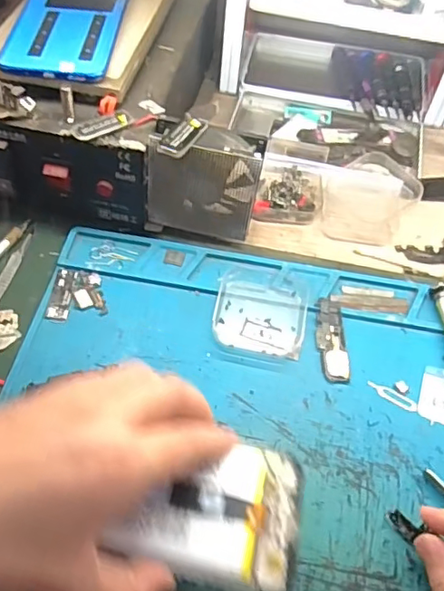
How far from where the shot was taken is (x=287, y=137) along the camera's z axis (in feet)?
1.737

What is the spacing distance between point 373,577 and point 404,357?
14.9 centimetres

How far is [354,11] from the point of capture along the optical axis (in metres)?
0.501

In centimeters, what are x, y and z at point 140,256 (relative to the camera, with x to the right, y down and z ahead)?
(-6.3, -3.0, 42.6)

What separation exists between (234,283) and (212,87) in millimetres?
250

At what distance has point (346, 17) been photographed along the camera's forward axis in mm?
502

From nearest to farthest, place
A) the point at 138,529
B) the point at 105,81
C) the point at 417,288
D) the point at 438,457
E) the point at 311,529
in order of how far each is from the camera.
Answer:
the point at 138,529 → the point at 311,529 → the point at 438,457 → the point at 105,81 → the point at 417,288

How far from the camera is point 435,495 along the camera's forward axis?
334 mm

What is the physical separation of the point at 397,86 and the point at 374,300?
257 millimetres

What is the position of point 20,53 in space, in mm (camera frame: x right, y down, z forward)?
(-143, -172, 391)

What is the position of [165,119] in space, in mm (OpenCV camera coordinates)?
(-41, -125, 396)

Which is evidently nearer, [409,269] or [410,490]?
[410,490]

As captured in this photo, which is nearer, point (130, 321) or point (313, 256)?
point (130, 321)

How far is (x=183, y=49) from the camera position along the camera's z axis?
0.456 metres

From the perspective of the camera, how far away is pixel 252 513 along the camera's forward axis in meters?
0.267

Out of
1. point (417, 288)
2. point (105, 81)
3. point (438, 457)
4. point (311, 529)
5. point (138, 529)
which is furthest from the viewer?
point (417, 288)

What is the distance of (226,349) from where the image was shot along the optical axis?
1.257 feet

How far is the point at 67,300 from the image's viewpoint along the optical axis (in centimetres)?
39.8

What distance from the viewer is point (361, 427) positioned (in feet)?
1.176

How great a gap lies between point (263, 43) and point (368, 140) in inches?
7.15

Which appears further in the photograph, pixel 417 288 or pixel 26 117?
pixel 417 288

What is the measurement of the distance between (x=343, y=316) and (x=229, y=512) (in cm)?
18.6

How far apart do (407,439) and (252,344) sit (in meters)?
0.117
